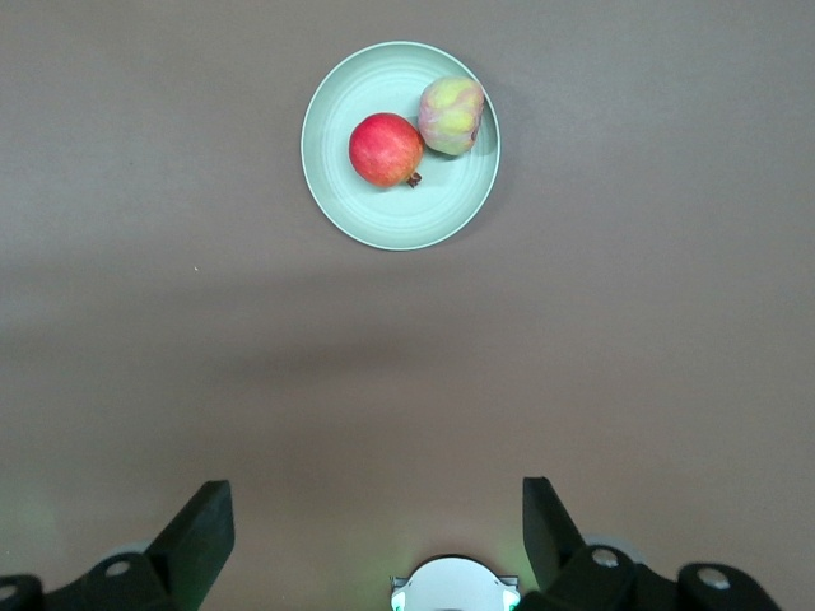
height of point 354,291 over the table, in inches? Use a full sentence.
Point 354,291 is 0.0 in above the table.
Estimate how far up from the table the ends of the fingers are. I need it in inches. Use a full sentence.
The fingertips are 18.1 in off the table.
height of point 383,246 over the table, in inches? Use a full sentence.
Point 383,246 is 0.7 in above the table.
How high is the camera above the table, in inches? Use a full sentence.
The lens's height over the table is 23.6 in.
